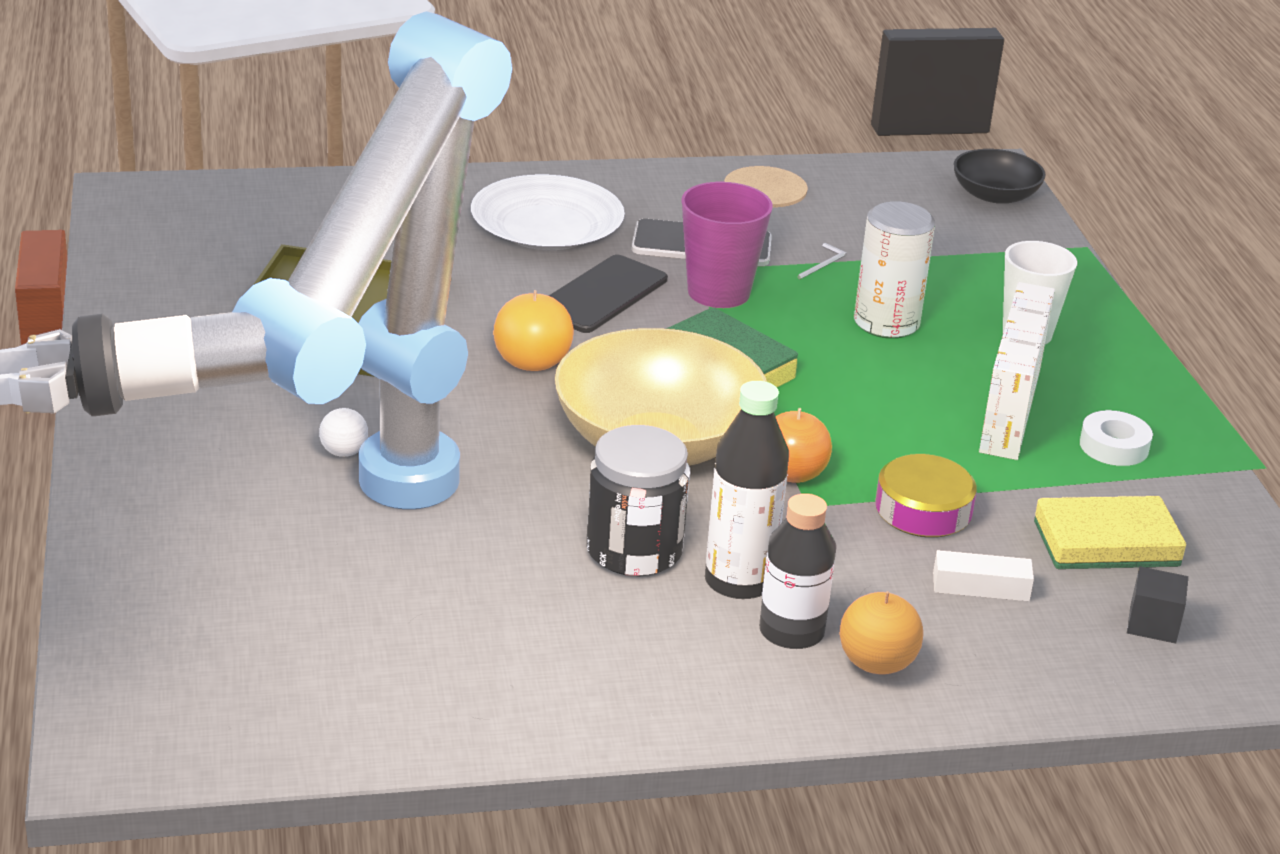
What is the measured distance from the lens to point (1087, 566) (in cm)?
186.9

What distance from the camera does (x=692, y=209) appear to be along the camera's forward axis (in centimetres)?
220.5

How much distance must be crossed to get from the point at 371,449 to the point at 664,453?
0.271 metres

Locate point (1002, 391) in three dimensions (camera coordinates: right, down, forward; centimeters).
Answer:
(32.5, -3.2, 197.2)

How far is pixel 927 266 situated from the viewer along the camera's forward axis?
84.51 inches

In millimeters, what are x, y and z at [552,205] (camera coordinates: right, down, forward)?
(-94, -238, 2360)

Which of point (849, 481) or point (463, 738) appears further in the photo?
point (849, 481)

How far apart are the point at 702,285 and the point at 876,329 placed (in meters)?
0.178

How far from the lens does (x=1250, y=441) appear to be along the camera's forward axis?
3.404m

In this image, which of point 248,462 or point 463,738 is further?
point 248,462

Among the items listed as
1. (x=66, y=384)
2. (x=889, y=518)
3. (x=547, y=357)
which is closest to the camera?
(x=66, y=384)

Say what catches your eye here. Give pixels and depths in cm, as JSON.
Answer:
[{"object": "plate", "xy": [547, 211], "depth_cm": 234.8}]

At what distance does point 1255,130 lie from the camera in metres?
4.371

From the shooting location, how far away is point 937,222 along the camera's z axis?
7.841 ft

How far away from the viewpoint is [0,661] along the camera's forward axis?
2790mm

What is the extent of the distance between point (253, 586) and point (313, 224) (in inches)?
24.47

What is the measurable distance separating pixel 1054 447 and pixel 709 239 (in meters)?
0.395

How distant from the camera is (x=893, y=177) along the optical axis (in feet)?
8.121
